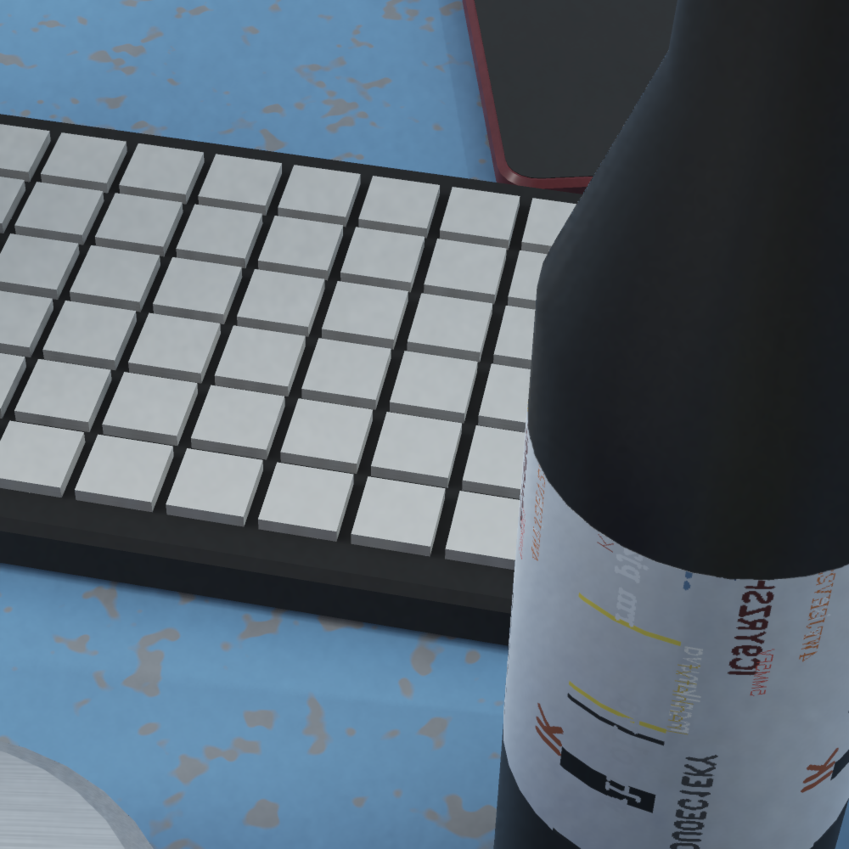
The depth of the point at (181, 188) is fifty centimetres.
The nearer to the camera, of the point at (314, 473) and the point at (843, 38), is the point at (843, 38).
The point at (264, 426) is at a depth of forty-five centimetres.
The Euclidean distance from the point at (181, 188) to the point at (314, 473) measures ten centimetres.
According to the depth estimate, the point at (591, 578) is thirty-one centimetres from the camera.
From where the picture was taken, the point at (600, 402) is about twenty-eight centimetres away.
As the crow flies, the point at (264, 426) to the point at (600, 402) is eighteen centimetres.
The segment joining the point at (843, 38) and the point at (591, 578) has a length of nine centimetres.
